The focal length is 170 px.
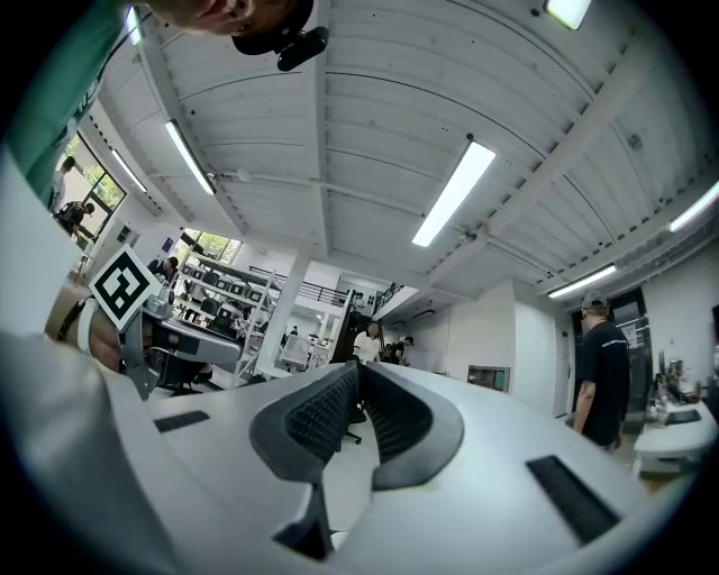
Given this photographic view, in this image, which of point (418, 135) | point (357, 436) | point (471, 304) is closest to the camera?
point (418, 135)

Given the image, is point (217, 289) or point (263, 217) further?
point (263, 217)

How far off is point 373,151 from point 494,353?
345.2 cm

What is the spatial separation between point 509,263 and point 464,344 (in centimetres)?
193.6

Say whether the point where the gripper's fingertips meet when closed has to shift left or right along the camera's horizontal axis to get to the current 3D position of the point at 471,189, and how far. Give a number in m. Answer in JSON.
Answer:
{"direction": "right", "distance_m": 0.840}

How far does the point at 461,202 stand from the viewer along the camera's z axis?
1.227 metres

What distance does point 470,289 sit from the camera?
3230mm

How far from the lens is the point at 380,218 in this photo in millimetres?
2240

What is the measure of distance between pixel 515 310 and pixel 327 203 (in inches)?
132.85

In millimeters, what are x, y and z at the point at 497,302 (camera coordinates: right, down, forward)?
(2510, 432, 2682)

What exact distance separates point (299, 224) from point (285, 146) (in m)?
1.408

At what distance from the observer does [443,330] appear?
413.6 cm

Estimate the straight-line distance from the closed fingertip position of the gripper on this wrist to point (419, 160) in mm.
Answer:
1816

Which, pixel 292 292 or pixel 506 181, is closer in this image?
pixel 506 181

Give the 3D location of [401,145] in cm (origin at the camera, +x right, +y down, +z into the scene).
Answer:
(35.0, -122.0, 128.5)

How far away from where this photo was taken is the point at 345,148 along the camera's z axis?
143.5 centimetres

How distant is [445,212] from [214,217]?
14.785ft

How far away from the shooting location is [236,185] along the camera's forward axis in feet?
6.967

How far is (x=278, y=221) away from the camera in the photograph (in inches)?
111.78

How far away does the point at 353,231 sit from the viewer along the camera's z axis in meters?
2.664

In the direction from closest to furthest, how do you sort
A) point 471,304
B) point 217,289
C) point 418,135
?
1. point 418,135
2. point 217,289
3. point 471,304

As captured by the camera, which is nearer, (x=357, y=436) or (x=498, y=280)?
(x=357, y=436)

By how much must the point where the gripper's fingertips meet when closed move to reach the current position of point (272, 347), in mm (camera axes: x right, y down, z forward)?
(-1447, 1039, 2321)

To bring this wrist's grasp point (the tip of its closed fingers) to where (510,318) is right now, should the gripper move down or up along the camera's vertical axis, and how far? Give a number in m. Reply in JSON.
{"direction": "down", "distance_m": 0.597}

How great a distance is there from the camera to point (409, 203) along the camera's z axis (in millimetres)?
1889

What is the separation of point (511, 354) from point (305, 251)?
4044mm

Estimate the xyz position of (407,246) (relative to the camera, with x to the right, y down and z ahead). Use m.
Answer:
(0.711, -0.536, 2.656)
